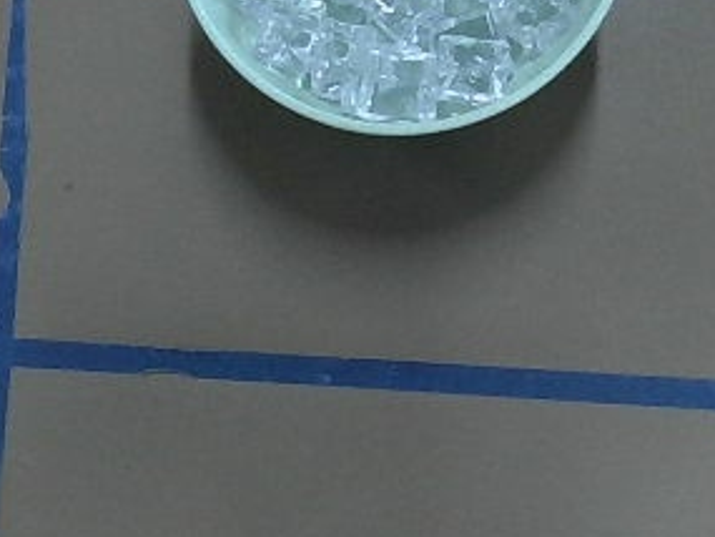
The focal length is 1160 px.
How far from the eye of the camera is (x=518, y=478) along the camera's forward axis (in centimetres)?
37.6

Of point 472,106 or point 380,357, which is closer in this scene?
point 472,106

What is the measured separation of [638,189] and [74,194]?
190mm

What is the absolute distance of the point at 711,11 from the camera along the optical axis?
1.242ft

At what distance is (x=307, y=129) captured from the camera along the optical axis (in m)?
0.39

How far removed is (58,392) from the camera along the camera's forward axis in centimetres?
39.7

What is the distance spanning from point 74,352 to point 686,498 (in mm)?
209

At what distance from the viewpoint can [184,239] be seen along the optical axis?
0.40 meters

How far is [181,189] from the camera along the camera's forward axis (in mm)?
397

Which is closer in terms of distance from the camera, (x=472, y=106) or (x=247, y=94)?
(x=472, y=106)

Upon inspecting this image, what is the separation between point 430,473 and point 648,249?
10.3 cm

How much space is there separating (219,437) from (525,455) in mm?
102

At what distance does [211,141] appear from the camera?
1.300 feet

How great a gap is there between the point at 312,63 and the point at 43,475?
16.6 centimetres

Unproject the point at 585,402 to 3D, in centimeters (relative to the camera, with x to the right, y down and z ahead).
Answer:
(7.5, 4.4, 37.5)

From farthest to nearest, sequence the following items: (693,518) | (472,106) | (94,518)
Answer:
(94,518), (693,518), (472,106)

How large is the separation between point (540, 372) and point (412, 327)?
1.76 inches

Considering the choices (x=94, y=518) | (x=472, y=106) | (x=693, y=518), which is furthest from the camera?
(x=94, y=518)

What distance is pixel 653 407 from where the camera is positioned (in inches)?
14.67

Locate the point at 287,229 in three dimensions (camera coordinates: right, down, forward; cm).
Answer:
(-2.3, -1.3, 39.1)

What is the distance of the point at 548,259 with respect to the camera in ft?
1.25

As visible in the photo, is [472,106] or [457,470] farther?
[457,470]

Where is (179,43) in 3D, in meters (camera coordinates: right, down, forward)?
(-0.060, -0.076, 0.400)
